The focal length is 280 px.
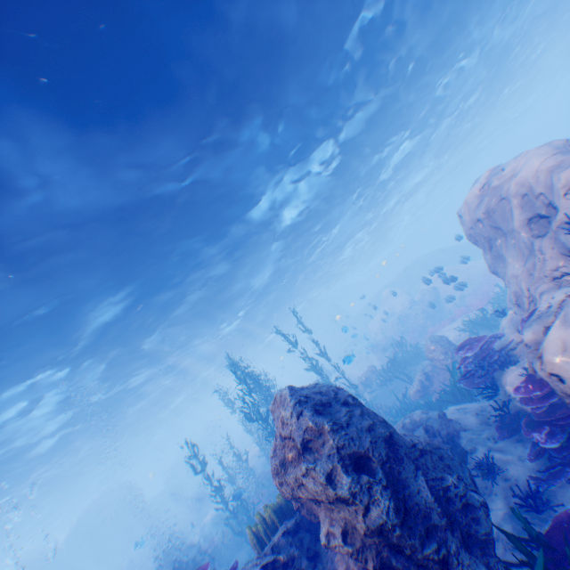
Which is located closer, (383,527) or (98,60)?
(383,527)

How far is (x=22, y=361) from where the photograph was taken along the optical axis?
12.1 meters

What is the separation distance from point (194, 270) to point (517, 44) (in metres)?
30.6

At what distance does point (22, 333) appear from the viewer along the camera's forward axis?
10.9 m

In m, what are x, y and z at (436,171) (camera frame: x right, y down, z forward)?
(19.86, -14.85, 37.28)

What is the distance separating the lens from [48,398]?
1561 cm

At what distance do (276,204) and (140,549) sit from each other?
38921mm

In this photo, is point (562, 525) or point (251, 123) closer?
point (562, 525)

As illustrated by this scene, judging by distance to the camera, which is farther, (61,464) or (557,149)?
(61,464)

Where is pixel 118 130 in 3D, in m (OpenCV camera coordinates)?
(-4.56, -4.22, 7.78)

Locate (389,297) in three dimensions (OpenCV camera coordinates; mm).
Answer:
(13356, 1535, 36375)

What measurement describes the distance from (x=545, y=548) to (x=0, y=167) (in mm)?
12319

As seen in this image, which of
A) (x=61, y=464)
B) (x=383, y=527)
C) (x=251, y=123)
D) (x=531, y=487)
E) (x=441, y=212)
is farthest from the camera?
(x=441, y=212)

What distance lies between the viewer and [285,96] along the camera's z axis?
10812 mm

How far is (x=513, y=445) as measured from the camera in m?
6.29

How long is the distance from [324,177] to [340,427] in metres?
15.9

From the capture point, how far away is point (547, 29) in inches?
977

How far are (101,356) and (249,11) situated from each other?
55.6 feet

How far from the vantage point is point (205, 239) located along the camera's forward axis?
46.7 feet

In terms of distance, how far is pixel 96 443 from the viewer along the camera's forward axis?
27.2m

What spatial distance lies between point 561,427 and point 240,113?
11.9 meters

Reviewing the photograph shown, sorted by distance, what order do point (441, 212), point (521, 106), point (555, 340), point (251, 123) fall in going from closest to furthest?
point (555, 340), point (251, 123), point (521, 106), point (441, 212)

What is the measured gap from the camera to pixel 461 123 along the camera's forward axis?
94.0 feet
